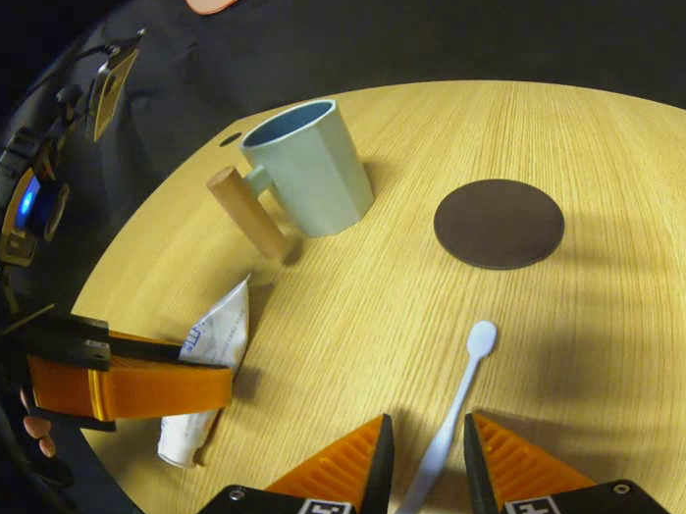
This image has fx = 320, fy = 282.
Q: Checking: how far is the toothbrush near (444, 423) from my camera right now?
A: 13.3cm.
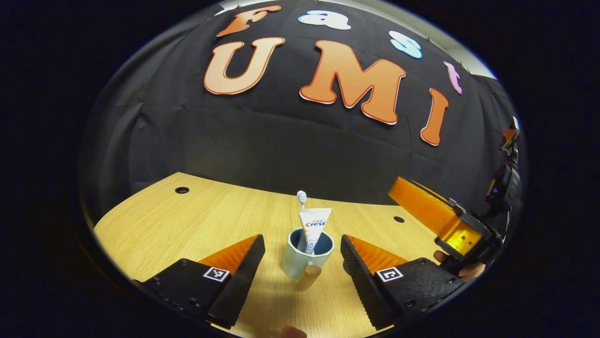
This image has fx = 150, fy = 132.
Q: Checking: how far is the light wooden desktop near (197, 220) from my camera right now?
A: 32.1cm.
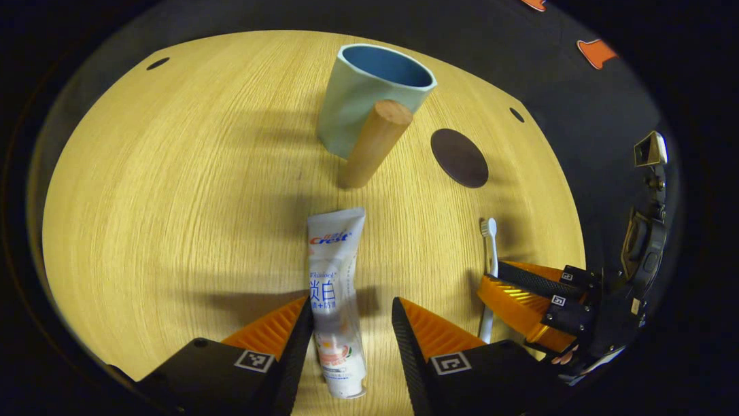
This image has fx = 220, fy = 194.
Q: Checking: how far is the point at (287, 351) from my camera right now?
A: 7.5cm.
